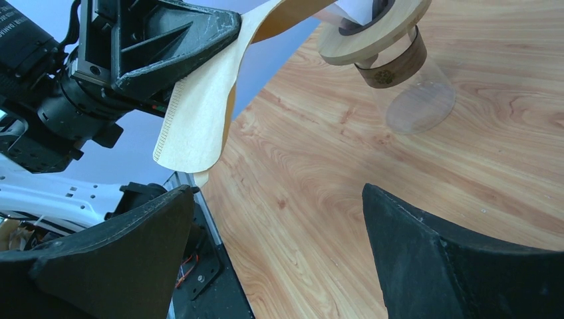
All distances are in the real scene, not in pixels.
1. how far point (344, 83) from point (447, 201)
About 28.5 centimeters
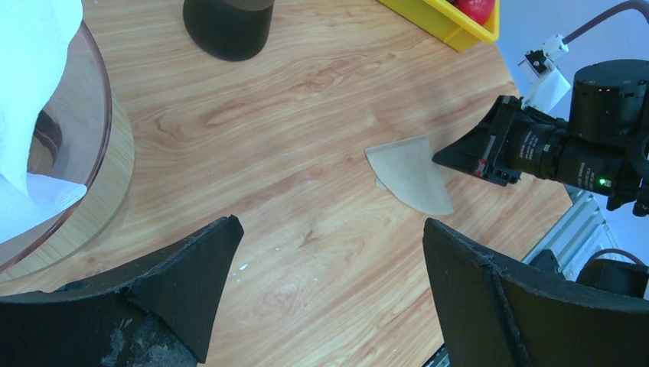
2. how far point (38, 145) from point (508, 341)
About 16.3 centimeters
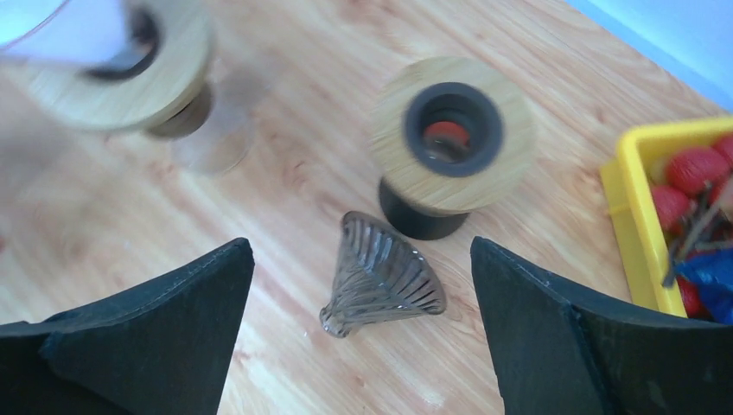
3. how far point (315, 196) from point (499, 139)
About 19.4 centimeters
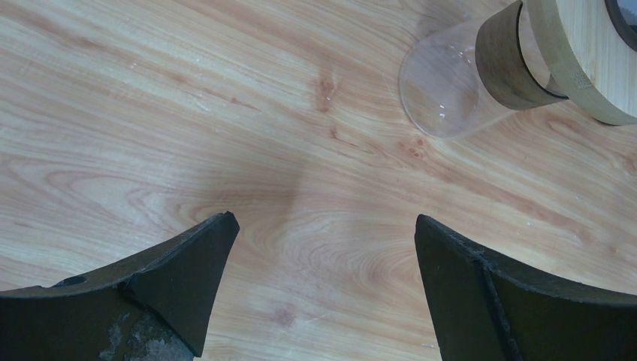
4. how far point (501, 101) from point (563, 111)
About 19.2 centimeters
